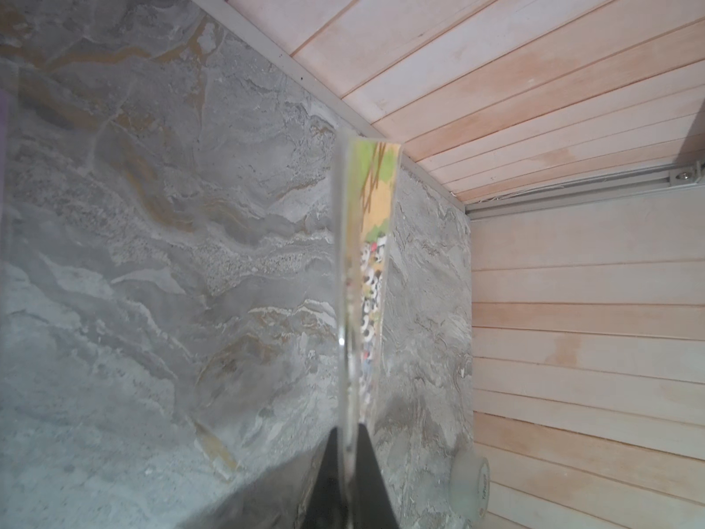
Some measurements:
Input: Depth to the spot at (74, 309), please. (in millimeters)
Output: I'd say 142 millimeters.
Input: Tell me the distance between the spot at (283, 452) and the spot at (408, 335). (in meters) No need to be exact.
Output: It comes to 0.23 meters.
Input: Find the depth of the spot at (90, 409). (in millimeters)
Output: That's 145 millimeters.
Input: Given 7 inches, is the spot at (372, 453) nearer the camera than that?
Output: Yes
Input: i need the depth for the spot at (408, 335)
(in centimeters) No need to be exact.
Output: 41 centimeters from the camera.
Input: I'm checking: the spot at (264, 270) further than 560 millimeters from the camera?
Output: No
